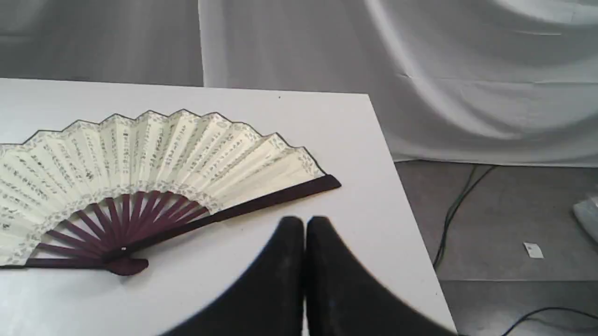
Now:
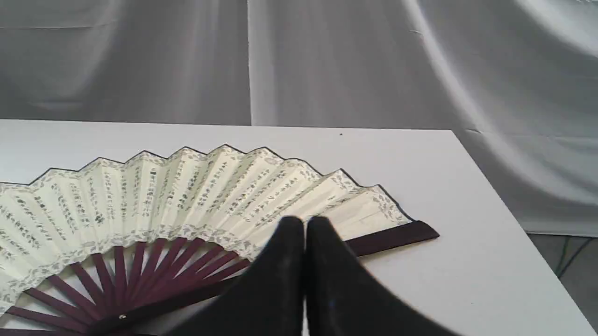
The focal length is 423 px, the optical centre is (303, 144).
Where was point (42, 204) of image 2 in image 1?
[39, 162]
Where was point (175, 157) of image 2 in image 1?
[142, 120]
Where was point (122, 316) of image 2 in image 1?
[123, 248]
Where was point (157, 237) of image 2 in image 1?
[137, 190]
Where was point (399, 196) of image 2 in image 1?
[318, 153]
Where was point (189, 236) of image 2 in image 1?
[162, 189]
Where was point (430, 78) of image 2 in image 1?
[366, 28]
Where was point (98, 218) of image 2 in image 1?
[88, 175]
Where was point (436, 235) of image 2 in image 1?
[339, 185]
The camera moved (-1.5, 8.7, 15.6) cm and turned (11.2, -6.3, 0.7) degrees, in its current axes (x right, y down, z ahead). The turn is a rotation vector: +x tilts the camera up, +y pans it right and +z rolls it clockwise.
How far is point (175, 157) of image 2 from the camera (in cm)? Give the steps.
In image 1: (142, 120)
Lens distortion: small
Corrected for the turn = (142, 120) rotated by (-11.2, 6.3, -0.7) degrees = (193, 204)
Parallax in y = 204 - 157 = 47 px
Pixels from centre = 204 - 144 = 60 px
Depth = (focal length * move down - pixels from centre * move ahead) / parallax = (423 * 8.7 - 60 * 15.6) / 47 = (3680.1 - 936) / 47 = 2744.1 / 47 = 58.4 cm
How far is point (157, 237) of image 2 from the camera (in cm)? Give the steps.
In image 1: (137, 190)
Lens distortion: small
Corrected for the turn = (137, 190) rotated by (-11.2, 6.3, -0.7) degrees = (184, 275)
Parallax in y = 275 - 237 = 38 px
Pixels from centre = 275 - 144 = 131 px
Depth = (focal length * move down - pixels from centre * move ahead) / parallax = (423 * 8.7 - 131 * 15.6) / 38 = (3680.1 - 2043.6) / 38 = 1636.5 / 38 = 43.1 cm
